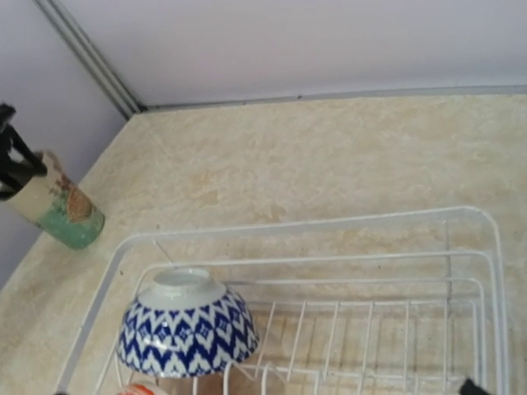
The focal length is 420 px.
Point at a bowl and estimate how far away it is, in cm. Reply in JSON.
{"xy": [187, 325], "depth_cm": 28.4}
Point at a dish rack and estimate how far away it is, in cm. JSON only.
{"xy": [384, 304], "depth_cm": 34.9}
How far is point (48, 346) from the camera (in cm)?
49.2
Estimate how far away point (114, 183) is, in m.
0.68
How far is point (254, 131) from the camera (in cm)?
60.5
